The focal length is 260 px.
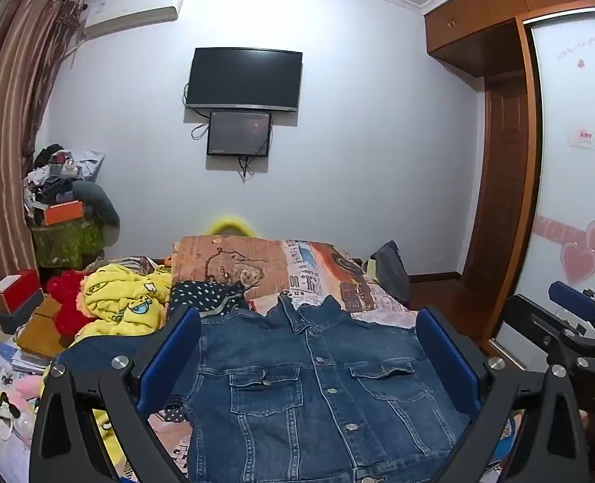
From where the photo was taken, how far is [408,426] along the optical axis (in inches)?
10.56

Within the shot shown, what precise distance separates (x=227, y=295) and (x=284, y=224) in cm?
118.7

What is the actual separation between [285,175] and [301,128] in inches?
13.29

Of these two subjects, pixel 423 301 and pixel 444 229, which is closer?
pixel 423 301

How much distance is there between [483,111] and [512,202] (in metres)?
0.930

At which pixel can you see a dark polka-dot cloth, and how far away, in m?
[207, 296], 0.630 m

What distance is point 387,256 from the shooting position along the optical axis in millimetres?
1818

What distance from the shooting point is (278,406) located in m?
0.334

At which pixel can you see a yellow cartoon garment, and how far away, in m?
(127, 304), 0.576 m

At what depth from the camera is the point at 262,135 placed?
1.522m

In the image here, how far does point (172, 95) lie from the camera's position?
1.397 meters

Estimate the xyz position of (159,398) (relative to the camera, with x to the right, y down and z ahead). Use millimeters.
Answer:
(-50, 56, 70)

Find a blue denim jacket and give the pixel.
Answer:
[308, 397]

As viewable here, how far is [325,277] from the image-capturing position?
92.5 centimetres

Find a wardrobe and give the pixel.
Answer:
[582,173]

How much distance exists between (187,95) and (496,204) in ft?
8.239

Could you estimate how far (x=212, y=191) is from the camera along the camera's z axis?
1.650 meters

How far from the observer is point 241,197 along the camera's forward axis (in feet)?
5.568

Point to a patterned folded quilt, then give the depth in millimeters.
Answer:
(266,266), 967 millimeters

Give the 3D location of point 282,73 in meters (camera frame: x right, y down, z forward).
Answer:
(-0.107, -1.086, 1.421)

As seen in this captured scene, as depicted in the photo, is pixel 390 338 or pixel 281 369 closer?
pixel 281 369
